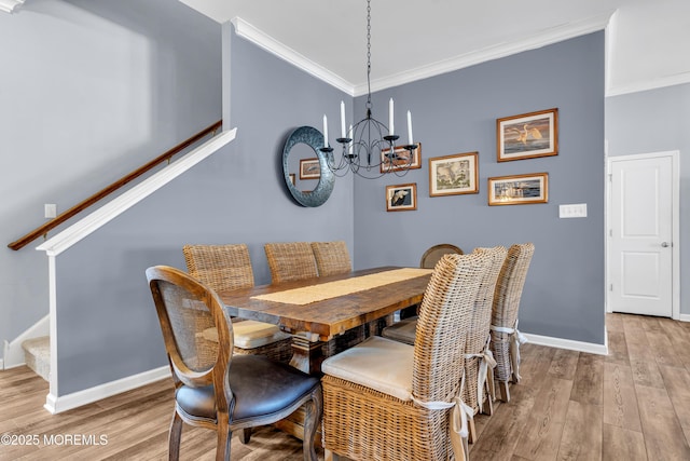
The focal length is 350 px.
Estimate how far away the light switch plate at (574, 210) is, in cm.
301.6
